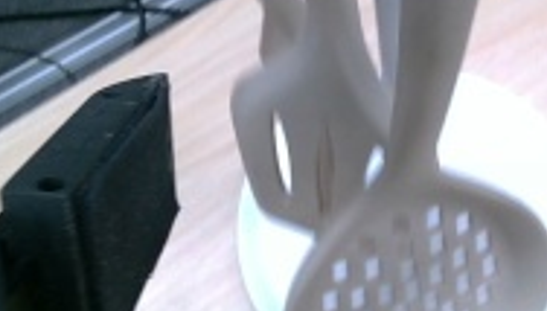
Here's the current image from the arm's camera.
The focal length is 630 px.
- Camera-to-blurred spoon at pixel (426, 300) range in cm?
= 20.7
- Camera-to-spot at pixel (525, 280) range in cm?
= 20.7
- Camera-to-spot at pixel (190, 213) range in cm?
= 40.8
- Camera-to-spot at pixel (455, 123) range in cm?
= 39.3
